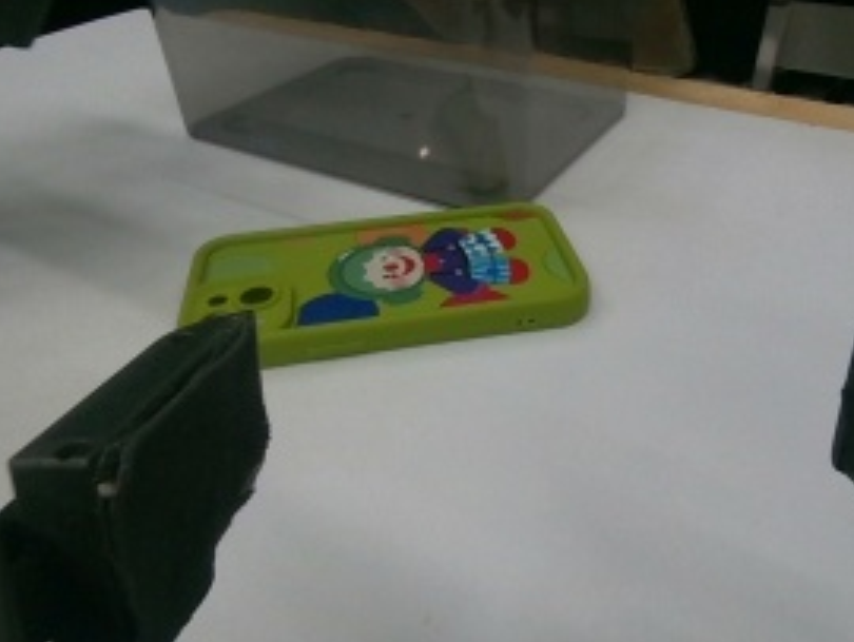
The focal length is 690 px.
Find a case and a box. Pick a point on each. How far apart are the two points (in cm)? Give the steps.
Case: at (371, 286), depth ≈ 26.0 cm
Box: at (403, 61), depth ≈ 29.2 cm
Gap in the image plane ≈ 9.7 cm
Depth gap = 29.2 - 26.0 = 3.2 cm
Distance = sqrt(gap in the image plane^2 + depth gap^2) = sqrt(9.7^2 + 3.2^2) = 10.2 cm
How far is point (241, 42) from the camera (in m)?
0.337
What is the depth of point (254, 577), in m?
0.177
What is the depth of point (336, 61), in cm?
31.2
